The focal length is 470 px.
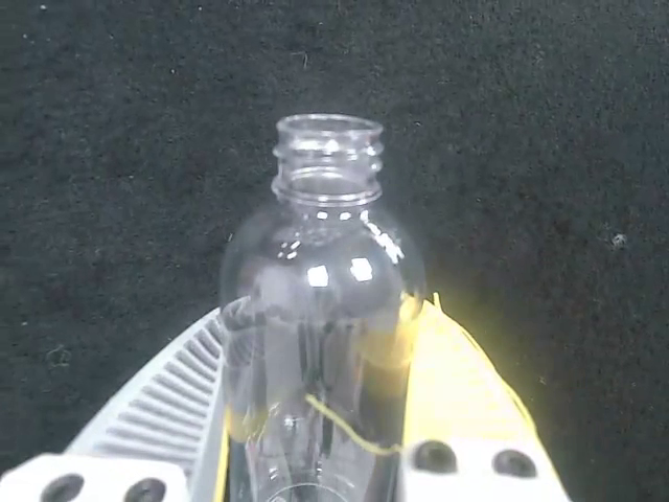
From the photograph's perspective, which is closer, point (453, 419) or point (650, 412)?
point (453, 419)

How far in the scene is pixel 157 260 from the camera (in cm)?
18.5

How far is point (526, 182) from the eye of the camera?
0.749 ft

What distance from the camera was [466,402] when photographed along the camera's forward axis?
0.09 meters

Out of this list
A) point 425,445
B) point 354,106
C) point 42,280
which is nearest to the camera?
point 425,445

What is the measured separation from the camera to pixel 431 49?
22.2 cm

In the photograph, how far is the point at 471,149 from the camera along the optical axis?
0.732 ft

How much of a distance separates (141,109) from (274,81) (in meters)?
0.05

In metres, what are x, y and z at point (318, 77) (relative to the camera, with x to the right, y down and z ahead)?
(-0.002, -0.072, 0.205)

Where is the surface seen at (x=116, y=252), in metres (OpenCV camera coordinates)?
(-0.078, 0.003, 0.181)

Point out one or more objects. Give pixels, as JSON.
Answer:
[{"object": "clear uncapped bottle", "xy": [326, 188]}]

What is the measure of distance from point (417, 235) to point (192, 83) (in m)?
0.11

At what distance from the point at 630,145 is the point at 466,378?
21.2 cm

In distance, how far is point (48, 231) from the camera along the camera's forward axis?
6.91 inches

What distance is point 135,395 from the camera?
0.09m

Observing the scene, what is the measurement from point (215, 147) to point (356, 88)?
6.8cm

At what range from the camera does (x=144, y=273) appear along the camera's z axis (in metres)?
0.18

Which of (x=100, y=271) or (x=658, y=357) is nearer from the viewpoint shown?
(x=100, y=271)
